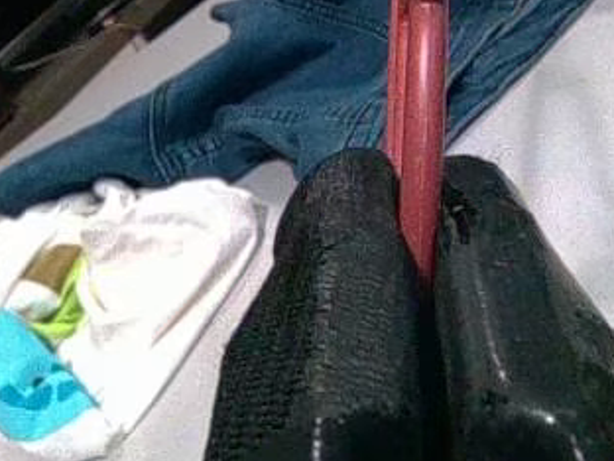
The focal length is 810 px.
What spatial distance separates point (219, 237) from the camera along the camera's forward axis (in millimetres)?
419

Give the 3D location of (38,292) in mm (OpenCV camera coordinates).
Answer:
(-146, 33, 449)

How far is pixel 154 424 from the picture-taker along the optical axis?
0.378 meters

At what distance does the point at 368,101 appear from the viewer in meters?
0.412

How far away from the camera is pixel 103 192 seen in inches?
19.75

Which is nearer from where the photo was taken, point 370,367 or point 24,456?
point 370,367

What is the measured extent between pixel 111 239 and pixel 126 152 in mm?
91

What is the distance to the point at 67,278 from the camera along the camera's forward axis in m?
0.457

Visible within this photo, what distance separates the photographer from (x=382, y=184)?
8.1 centimetres

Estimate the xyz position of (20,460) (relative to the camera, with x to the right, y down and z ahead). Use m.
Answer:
(-0.133, 0.106, 0.394)

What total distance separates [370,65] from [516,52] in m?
0.101

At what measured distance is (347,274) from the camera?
0.068m

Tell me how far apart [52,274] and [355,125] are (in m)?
0.190

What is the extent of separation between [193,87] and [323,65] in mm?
83

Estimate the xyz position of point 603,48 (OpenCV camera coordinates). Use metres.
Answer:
(0.143, -0.088, 0.375)

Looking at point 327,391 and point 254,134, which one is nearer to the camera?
point 327,391

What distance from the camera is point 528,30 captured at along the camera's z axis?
41.5 centimetres

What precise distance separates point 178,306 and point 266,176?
0.367 ft

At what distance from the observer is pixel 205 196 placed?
1.403 ft

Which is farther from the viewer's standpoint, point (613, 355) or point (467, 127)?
point (467, 127)

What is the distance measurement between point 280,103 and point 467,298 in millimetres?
413
